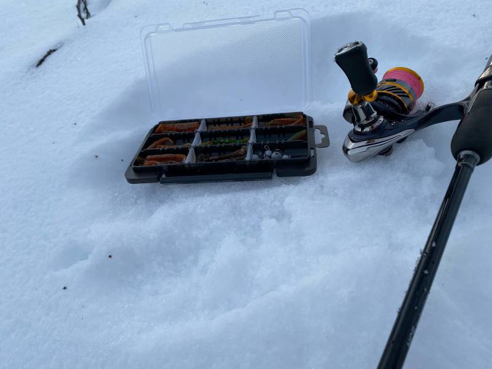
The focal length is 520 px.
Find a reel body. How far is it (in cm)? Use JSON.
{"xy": [390, 104], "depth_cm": 43.0}
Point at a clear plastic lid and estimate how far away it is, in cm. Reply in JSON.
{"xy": [229, 66], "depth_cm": 53.1}
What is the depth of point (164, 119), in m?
0.545
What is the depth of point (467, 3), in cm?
51.9
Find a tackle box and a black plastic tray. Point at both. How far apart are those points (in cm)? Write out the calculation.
Tackle box: pixel (228, 101), depth ≈ 54.0 cm
Black plastic tray: pixel (228, 143), depth ≈ 49.6 cm
Gap across the image ≈ 4.6 cm
Depth gap = 54.0 - 49.6 = 4.4 cm
Total distance = sqrt(gap across the image^2 + depth gap^2) = sqrt(4.6^2 + 4.4^2) = 6.4 cm
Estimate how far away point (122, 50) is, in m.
0.598
